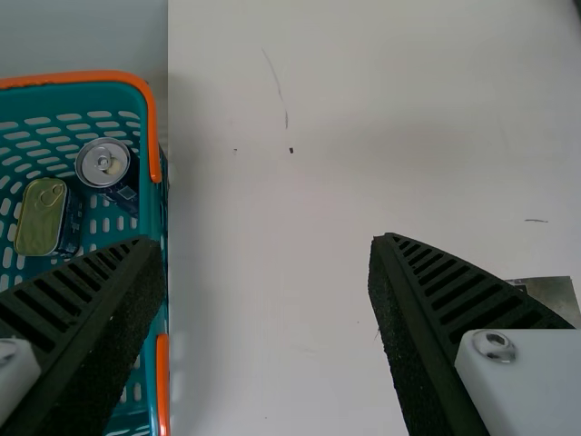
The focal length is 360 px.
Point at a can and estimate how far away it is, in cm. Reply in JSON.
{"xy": [105, 163], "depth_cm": 34.9}
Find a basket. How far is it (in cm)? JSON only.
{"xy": [51, 113], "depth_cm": 37.3}
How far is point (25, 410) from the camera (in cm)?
6.0
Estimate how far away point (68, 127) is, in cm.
39.7
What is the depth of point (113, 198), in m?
0.368
